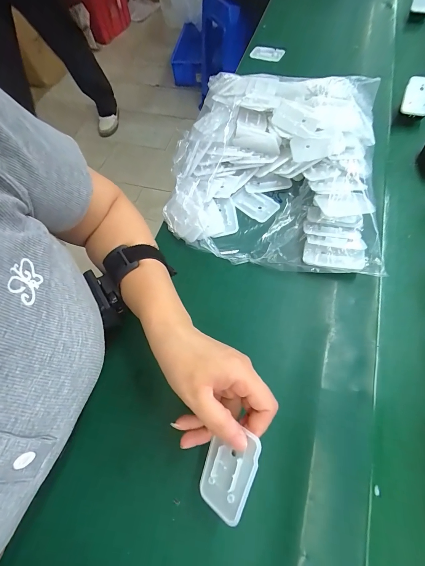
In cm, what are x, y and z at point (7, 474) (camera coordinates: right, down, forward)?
(-12.0, 11.2, 16.3)

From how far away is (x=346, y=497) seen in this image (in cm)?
25.5

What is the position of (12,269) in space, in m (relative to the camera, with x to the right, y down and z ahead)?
(-0.123, -0.008, 0.172)

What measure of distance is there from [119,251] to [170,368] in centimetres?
13.4

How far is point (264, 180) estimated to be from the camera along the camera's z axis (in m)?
0.413

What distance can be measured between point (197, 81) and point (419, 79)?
146.3 cm

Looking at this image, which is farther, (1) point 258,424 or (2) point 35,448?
(1) point 258,424

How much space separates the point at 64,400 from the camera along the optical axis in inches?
7.55

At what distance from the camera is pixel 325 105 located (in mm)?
382

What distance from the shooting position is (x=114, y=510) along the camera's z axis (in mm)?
287

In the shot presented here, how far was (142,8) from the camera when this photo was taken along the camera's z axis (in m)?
1.777

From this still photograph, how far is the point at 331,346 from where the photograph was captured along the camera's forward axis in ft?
0.992

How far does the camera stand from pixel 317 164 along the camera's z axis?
1.232 ft

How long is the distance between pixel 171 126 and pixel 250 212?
1.393 m

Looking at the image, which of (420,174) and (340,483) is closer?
(340,483)

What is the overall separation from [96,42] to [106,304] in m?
2.152

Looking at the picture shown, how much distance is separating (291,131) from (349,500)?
428 mm

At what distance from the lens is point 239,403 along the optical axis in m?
0.246

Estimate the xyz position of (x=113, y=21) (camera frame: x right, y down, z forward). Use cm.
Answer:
(-56.3, -148.8, 158.8)

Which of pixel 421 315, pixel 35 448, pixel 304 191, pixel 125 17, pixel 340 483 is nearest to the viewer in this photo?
pixel 35 448

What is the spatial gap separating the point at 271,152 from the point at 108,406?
1.344ft

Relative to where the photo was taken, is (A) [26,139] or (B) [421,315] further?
(B) [421,315]

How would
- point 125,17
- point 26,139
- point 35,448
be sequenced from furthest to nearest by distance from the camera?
1. point 125,17
2. point 26,139
3. point 35,448
